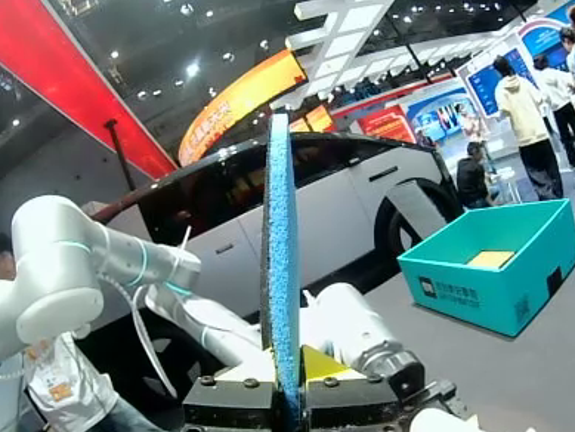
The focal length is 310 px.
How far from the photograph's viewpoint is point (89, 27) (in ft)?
13.483

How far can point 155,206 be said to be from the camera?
2.605m

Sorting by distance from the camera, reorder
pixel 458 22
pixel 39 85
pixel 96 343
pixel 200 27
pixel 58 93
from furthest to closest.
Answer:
pixel 458 22, pixel 200 27, pixel 58 93, pixel 39 85, pixel 96 343

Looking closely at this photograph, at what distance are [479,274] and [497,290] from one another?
1.78 inches

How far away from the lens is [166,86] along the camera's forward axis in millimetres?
6520

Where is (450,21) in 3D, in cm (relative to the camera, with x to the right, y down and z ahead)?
(464.3, -571.3, 692.0)

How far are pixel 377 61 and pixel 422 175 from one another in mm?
5950

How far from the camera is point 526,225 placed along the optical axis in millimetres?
611

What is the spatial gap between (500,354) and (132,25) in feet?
21.717

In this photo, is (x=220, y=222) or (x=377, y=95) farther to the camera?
(x=377, y=95)

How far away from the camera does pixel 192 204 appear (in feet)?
8.698

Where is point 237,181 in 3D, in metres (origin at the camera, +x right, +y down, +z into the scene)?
(-0.439, -0.307, 2.716)

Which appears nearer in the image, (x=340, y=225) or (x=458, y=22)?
(x=340, y=225)

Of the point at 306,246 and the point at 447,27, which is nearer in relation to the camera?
the point at 306,246

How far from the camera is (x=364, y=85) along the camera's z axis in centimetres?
762.9

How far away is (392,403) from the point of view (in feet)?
0.232

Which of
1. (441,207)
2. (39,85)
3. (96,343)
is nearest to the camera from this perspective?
(96,343)

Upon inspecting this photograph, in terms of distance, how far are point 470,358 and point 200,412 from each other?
54.6cm

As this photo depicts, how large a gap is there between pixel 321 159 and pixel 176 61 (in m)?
5.113

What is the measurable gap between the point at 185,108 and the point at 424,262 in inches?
295.36

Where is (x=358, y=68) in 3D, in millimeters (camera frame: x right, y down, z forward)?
(1832, -3869, 7447)

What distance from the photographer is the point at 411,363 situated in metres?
0.329

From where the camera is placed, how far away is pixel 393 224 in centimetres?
272.5
